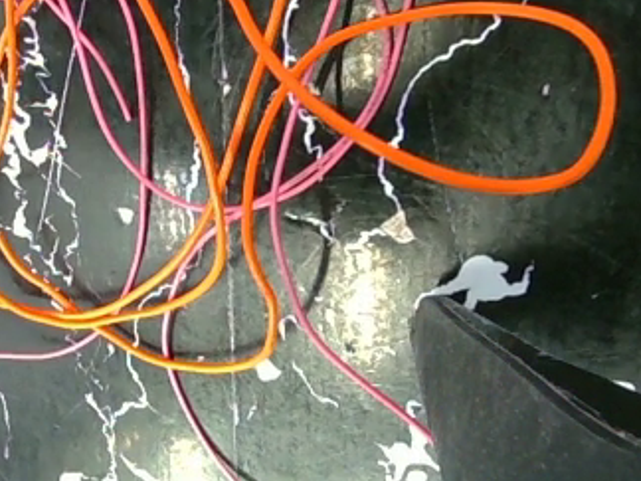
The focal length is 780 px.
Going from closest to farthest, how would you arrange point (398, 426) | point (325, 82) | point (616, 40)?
point (616, 40) < point (325, 82) < point (398, 426)

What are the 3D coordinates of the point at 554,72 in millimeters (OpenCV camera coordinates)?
(38, -28, 132)

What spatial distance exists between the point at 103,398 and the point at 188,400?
0.03m

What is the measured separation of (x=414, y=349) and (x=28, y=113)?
0.11 meters

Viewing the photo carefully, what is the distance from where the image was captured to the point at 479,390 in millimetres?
120

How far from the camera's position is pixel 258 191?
162 millimetres

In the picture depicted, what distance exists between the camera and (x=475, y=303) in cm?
15.2

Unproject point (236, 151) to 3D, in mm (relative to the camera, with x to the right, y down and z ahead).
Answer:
(-17, -18, 156)

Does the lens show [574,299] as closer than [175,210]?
Yes

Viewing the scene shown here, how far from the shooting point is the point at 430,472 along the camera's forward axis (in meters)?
0.17

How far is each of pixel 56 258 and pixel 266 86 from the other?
0.263 feet

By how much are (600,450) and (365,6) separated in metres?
0.09

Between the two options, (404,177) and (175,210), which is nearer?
(404,177)

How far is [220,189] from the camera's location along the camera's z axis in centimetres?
14.8

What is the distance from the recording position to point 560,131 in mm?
135

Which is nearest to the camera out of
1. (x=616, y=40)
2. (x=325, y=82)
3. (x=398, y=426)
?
(x=616, y=40)

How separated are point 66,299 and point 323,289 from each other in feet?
0.21

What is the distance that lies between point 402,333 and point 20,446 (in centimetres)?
13.7

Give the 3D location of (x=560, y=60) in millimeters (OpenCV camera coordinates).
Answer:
(38, -29, 131)

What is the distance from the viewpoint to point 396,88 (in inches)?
5.64

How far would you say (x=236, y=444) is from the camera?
0.19 metres

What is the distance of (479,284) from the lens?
15.1cm
